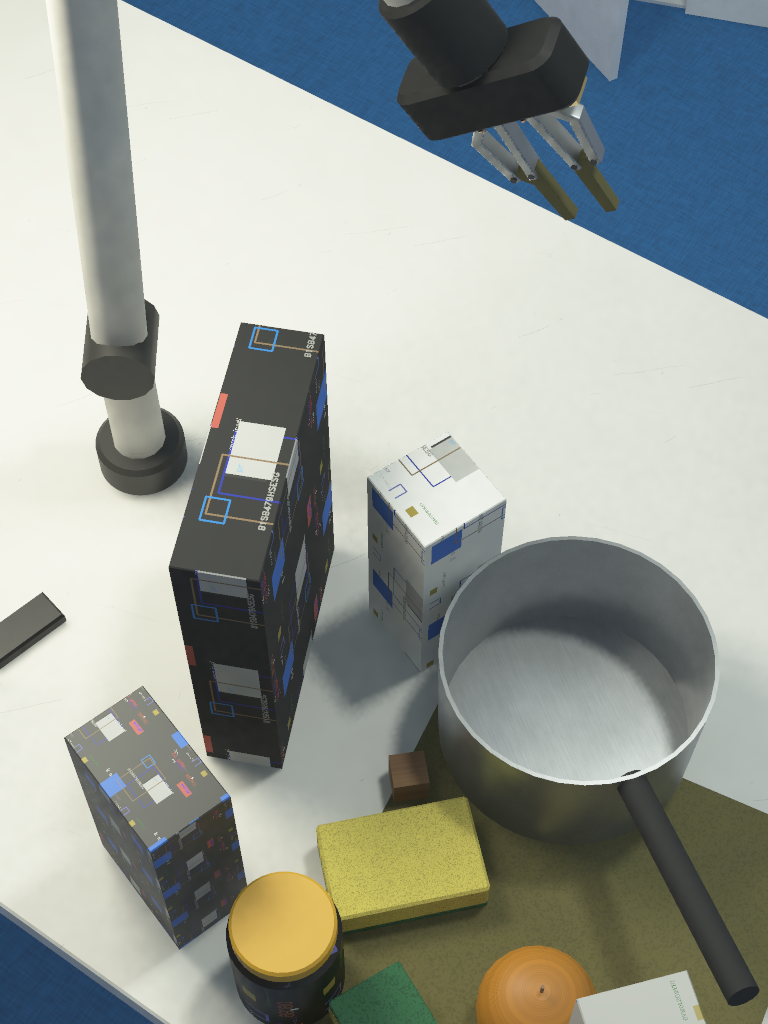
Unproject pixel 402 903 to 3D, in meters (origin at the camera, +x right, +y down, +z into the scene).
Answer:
(0.013, 0.275, 1.216)

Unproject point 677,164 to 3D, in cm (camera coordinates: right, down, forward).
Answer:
(43.7, -51.8, 257.7)

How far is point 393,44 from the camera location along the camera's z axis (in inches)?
106.96

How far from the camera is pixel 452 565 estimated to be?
1.243m

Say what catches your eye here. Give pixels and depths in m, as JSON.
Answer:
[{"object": "jar", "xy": [286, 949], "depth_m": 1.117}, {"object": "box", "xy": [160, 815], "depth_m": 1.092}]

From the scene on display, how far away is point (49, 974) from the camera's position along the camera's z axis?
6.285 feet

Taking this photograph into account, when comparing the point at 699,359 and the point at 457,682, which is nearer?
the point at 457,682

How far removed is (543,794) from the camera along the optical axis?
120.2cm

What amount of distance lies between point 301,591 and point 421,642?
10.8cm

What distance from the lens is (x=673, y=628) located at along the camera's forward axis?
51.38 inches

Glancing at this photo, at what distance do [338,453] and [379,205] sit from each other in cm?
28.4

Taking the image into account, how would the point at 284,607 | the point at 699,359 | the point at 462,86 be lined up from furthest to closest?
the point at 699,359 > the point at 284,607 > the point at 462,86

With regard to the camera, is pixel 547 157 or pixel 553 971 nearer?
pixel 553 971

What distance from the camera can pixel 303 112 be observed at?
66.35 inches

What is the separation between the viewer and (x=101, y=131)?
1.112 meters

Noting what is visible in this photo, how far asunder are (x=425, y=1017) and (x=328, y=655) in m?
0.305

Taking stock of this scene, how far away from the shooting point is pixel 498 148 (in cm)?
118.2

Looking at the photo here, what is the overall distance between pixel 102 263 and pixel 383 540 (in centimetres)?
28.3
